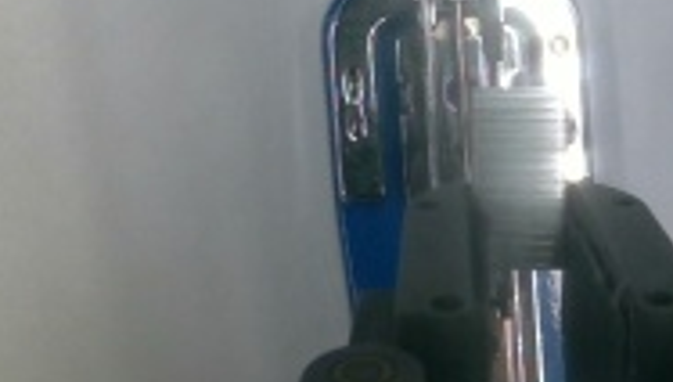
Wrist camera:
[request] Can you estimate how far the surface at column 188, row 225 is from the surface at column 12, row 297?
[reply] 44 mm.
[request] How far away does the surface at column 98, row 210 sit from the point where this was shot?
[reply] 188 mm.
[request] Is the surface at column 12, row 297 located more distant from the camera compared to the surface at column 595, row 322?
[reply] Yep.
[request] What is the distance between the camera and the surface at column 476, row 81?
[reply] 151 mm.
[request] How far back from the lens is the surface at column 671, row 297?
[reply] 74 mm.
